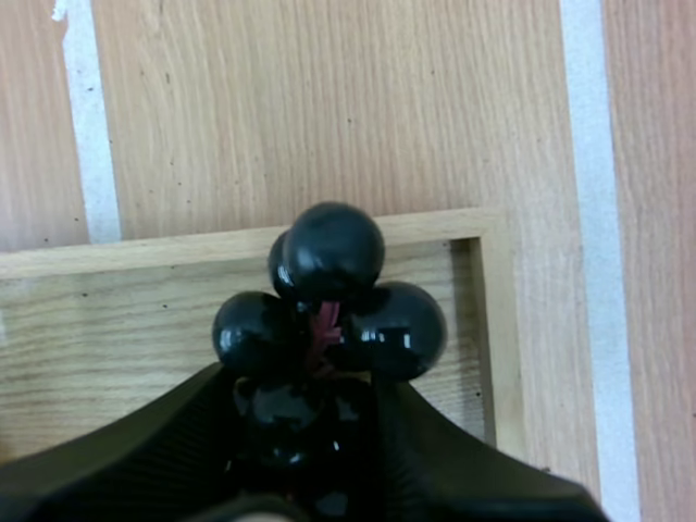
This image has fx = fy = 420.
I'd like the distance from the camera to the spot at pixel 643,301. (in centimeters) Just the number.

13.4

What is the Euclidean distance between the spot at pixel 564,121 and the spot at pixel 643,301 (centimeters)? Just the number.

6.3

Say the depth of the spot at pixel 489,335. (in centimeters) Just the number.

11.5

